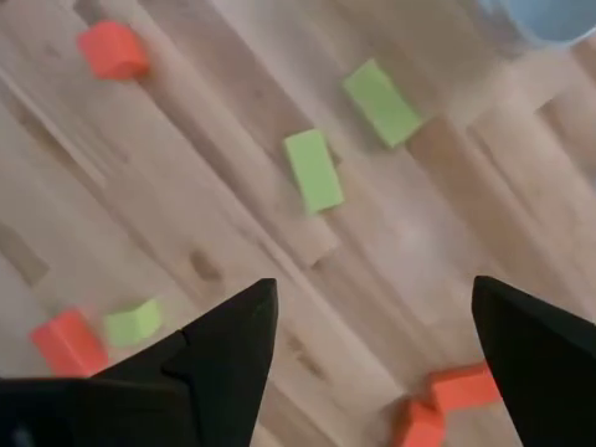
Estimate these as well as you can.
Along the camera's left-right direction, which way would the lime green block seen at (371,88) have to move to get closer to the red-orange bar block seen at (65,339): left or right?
left
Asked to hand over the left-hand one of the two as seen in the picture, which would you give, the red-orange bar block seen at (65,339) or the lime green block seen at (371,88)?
the red-orange bar block
